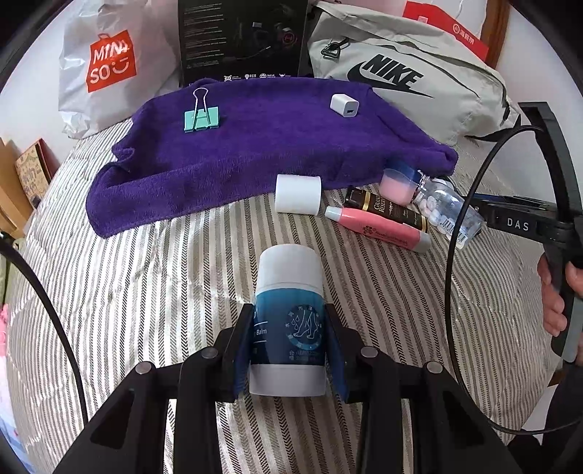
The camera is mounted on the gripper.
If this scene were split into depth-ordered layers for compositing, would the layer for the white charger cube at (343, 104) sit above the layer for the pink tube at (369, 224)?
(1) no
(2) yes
1
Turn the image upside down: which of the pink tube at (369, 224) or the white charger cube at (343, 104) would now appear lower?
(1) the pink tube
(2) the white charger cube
2
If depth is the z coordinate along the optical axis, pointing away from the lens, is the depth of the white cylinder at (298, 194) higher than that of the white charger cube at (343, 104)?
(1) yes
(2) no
2
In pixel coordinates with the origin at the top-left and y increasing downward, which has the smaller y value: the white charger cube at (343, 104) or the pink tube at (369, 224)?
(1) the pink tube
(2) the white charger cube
2
